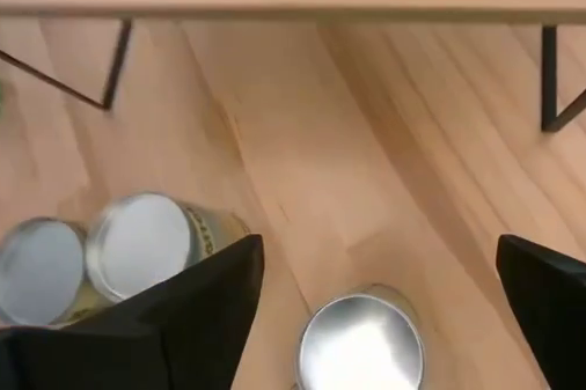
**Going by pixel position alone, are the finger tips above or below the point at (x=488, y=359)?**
above

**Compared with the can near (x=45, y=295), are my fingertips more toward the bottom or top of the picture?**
top

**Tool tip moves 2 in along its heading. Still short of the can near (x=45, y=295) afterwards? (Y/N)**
Y

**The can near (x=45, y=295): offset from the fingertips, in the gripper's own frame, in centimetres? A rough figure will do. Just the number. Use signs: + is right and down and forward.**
-19, 8, 8

